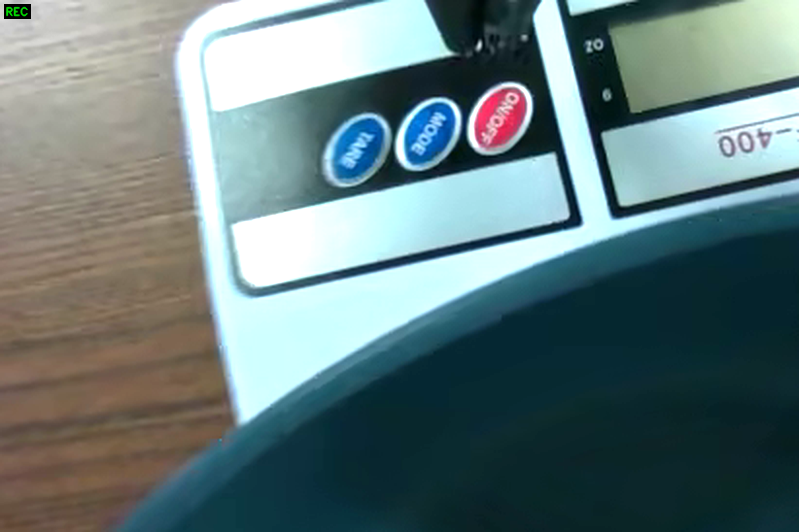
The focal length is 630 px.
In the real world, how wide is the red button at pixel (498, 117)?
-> 1.0 cm
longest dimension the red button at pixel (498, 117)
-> 1.6 cm
